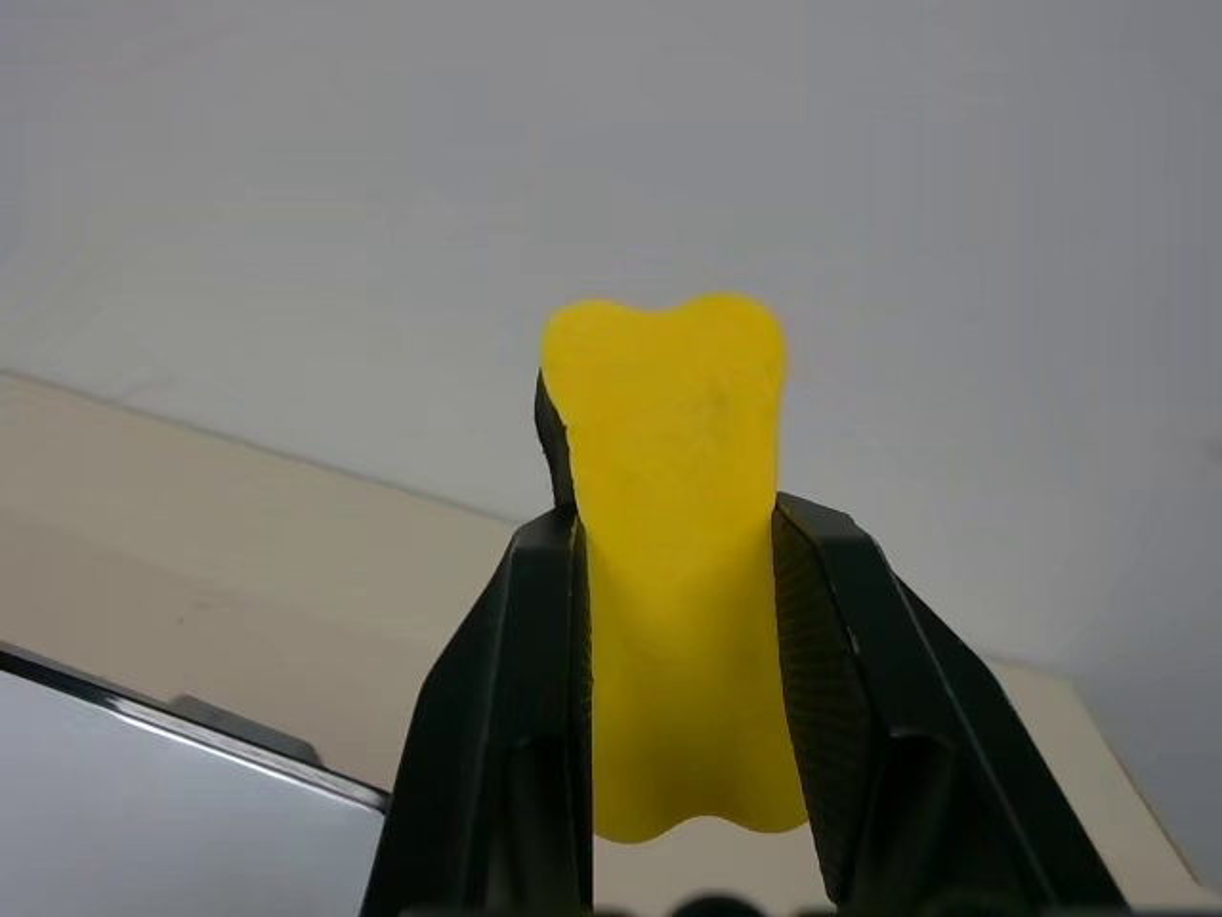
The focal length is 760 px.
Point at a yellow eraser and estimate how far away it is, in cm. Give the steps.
Position in the image: (678, 575)
Opposite edges: (661, 311), (691, 816)
Size in pixels = sqrt((691 - 661)^2 + (816 - 311)^2) = 506 px
Real size: about 6.4 cm
Distance from the camera = focal length * real size / size in pixels = 760 * 6.4 / 506 = 9.6 cm
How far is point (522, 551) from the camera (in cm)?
8.3
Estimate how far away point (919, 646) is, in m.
0.067
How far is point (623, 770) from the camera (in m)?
0.093
